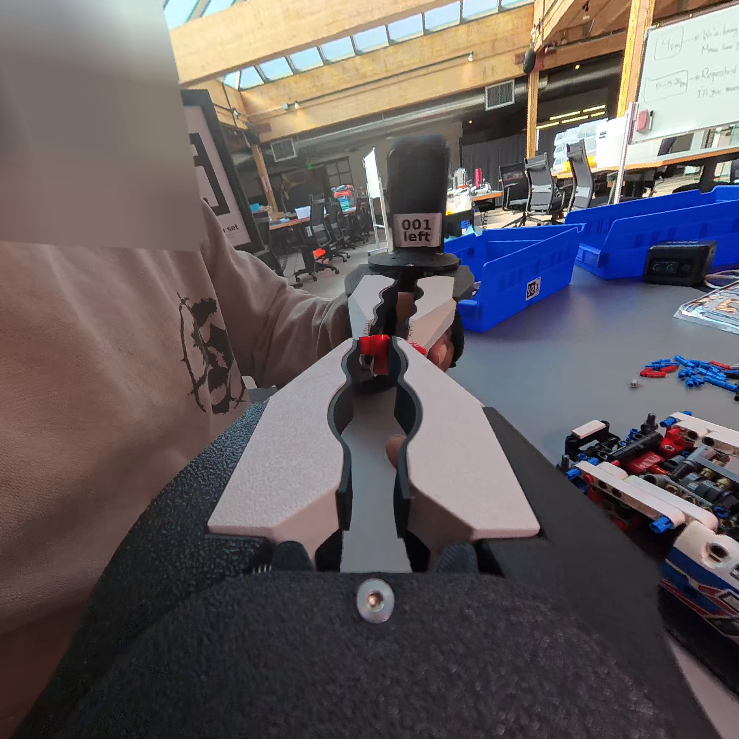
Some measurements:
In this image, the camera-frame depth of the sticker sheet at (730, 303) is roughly 38.6cm.
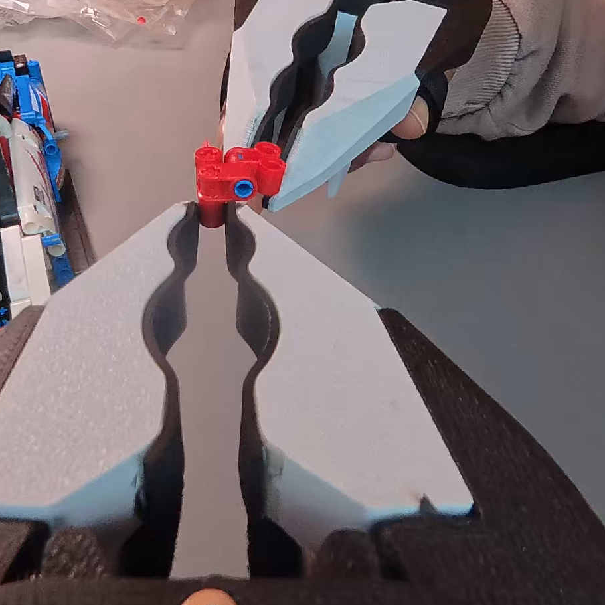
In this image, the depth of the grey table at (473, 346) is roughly 25.9cm.
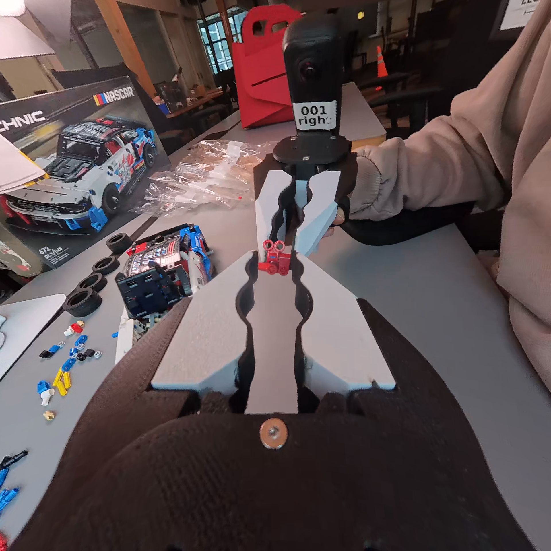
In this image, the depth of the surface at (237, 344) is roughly 7.5cm.
